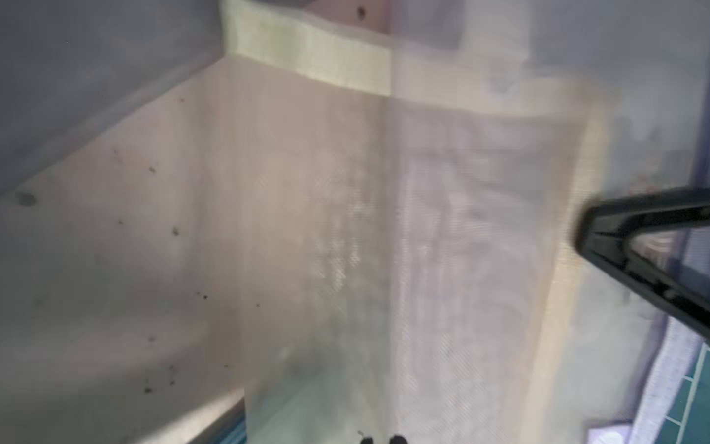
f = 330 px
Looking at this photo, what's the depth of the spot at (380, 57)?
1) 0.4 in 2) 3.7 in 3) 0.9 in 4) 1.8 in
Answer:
2
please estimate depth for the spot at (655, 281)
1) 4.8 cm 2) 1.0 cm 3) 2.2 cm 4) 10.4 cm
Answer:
4
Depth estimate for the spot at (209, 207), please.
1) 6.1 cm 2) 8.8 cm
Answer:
2
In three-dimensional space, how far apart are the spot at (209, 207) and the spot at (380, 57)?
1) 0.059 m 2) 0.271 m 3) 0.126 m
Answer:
1
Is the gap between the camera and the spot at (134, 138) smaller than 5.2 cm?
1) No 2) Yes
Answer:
1
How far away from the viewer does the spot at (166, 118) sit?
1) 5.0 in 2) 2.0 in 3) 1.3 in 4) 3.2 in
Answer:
4
